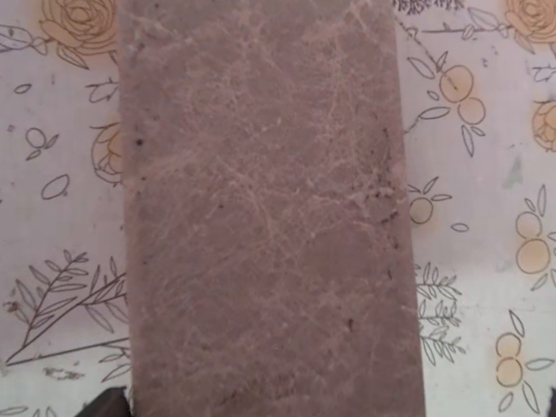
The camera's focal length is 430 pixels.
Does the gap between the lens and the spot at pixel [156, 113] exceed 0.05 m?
Yep.
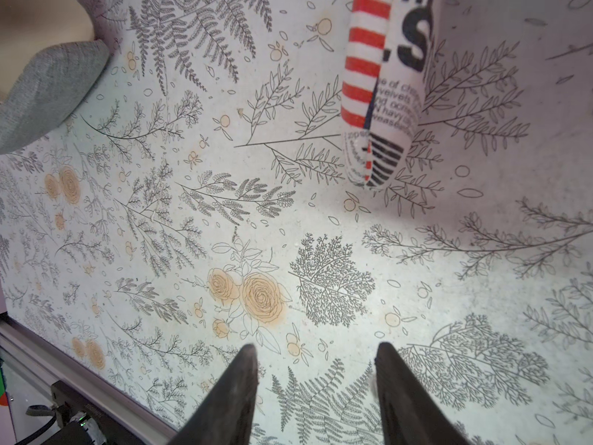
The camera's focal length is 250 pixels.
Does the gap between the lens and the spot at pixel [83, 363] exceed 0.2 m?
Yep.
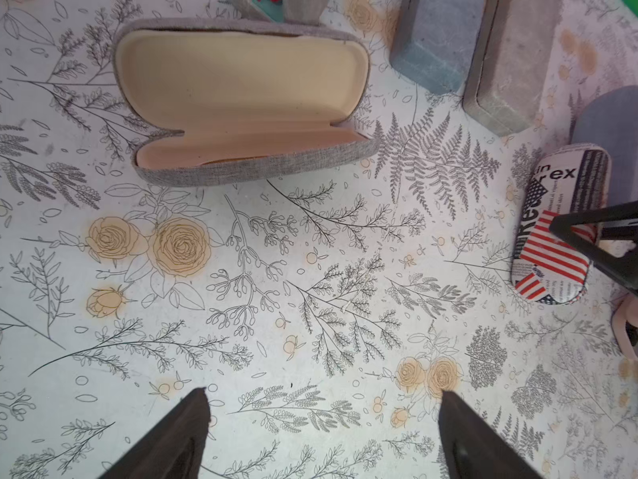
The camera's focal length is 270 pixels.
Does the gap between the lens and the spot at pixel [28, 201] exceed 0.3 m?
Nope.
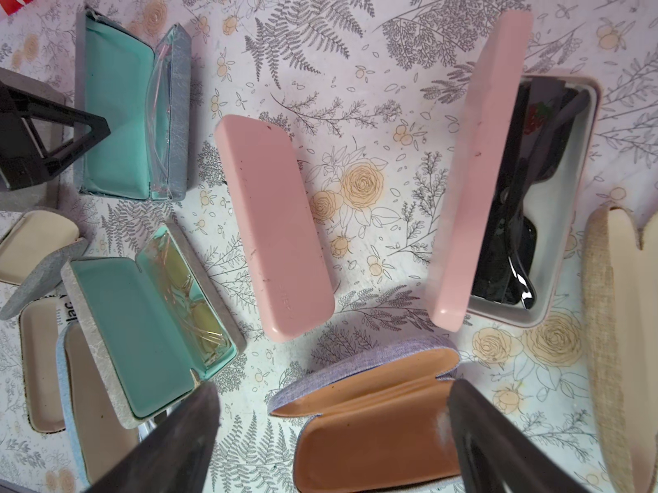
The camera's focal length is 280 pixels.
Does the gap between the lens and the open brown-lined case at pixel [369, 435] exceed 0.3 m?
Nope.
